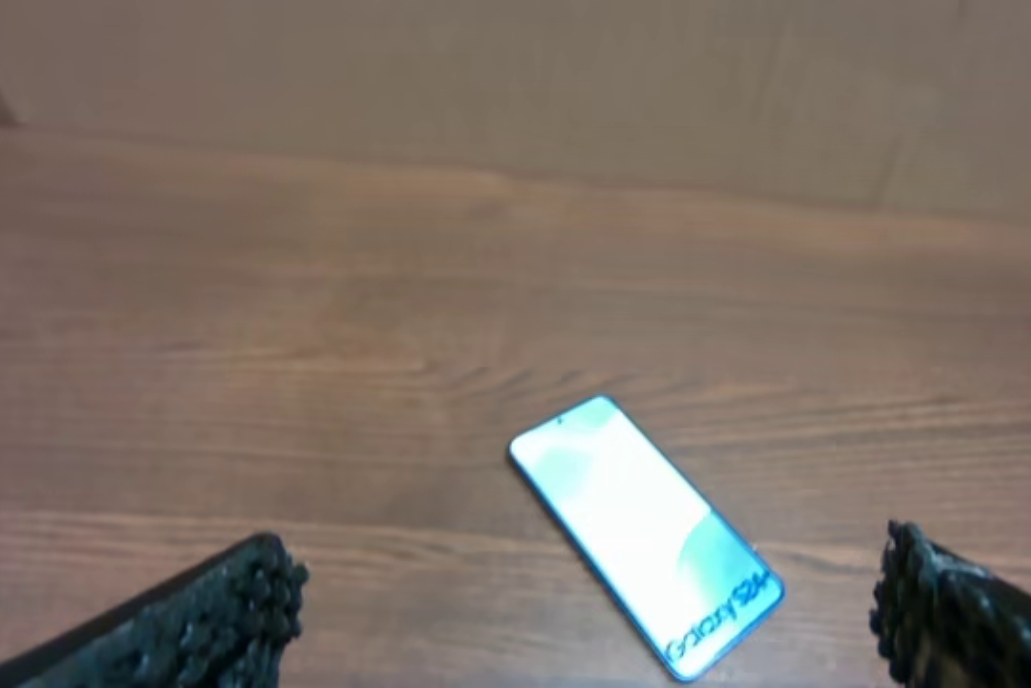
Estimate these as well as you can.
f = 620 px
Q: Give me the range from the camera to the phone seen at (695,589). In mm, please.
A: It's about 309 mm away.
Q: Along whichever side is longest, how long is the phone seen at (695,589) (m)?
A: Estimated 0.16 m.
